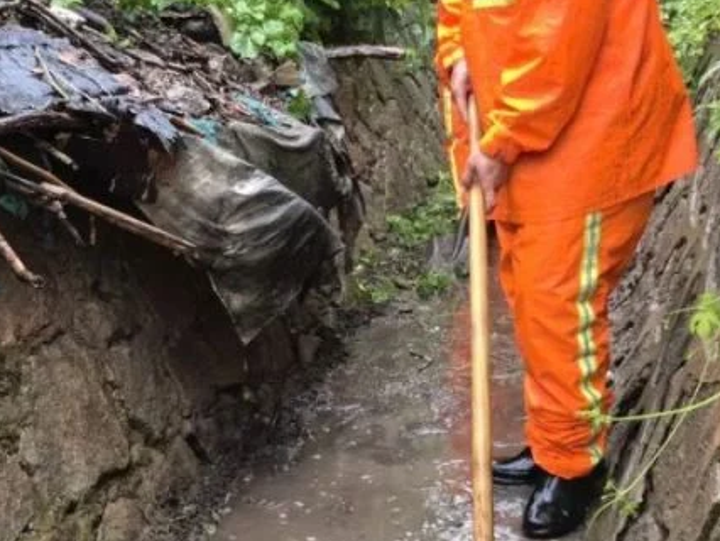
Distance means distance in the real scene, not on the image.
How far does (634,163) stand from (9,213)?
1.83 meters

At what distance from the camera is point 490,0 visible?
122 inches

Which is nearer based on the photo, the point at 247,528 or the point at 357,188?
the point at 247,528

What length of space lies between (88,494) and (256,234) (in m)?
0.96

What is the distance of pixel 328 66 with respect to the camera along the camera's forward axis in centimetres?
521

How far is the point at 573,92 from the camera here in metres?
2.96

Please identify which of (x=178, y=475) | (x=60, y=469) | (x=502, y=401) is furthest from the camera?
(x=502, y=401)

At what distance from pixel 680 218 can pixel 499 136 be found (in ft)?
5.58

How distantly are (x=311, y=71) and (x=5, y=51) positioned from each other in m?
1.94

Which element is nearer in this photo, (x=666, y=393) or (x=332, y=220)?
(x=666, y=393)

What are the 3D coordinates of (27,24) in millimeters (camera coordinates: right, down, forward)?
(-1088, -805, 3423)

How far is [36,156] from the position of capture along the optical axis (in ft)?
9.92

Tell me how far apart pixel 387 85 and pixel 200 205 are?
157 inches

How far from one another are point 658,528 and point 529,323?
0.70m

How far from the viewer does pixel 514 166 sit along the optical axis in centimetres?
316

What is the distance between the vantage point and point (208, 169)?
3335 mm

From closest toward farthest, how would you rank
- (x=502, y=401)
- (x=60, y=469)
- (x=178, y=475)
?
(x=60, y=469)
(x=178, y=475)
(x=502, y=401)

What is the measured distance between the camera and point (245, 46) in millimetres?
4417

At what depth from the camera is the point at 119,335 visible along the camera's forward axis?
3.51 metres

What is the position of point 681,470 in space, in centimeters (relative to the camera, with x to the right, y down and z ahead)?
(86, 54, 286)

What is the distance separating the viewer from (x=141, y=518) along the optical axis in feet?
11.2

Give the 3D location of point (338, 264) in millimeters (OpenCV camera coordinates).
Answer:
(-108, -30, 5269)

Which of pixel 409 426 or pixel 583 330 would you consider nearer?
pixel 583 330
